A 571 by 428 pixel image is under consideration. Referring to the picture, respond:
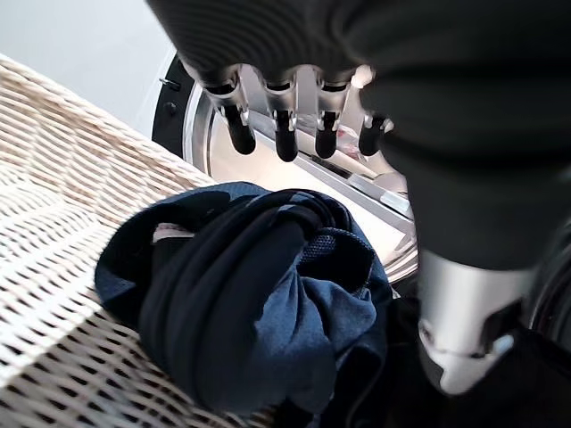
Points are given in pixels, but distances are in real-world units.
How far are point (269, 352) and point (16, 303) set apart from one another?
0.364 feet

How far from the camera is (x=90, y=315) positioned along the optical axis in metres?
0.13

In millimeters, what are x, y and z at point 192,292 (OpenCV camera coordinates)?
(-40, 25, 112)

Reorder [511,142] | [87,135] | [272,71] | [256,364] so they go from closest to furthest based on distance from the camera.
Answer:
1. [511,142]
2. [272,71]
3. [256,364]
4. [87,135]

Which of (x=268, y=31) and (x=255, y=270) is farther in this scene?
(x=255, y=270)

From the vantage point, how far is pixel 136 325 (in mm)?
140

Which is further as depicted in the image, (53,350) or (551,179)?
(53,350)

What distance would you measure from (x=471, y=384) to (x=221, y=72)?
0.13m

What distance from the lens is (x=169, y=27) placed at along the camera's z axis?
0.07 meters

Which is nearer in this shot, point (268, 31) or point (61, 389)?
point (268, 31)

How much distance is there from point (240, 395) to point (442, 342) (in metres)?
0.07

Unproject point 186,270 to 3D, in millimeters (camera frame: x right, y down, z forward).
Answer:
(-44, 17, 118)

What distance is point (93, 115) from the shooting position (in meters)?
0.20

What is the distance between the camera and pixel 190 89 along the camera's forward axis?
0.35 m

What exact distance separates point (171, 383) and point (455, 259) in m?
0.13

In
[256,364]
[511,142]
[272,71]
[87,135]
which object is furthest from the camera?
[87,135]

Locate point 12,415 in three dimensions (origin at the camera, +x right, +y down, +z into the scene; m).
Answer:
(-0.092, 0.062, 0.090)

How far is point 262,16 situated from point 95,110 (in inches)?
7.60

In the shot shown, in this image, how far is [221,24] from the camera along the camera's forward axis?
0.07 metres

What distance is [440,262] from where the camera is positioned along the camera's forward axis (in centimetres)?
6.8

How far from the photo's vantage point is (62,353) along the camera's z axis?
114 millimetres

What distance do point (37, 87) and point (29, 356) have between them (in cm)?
17.9

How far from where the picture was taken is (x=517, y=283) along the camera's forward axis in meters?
0.06
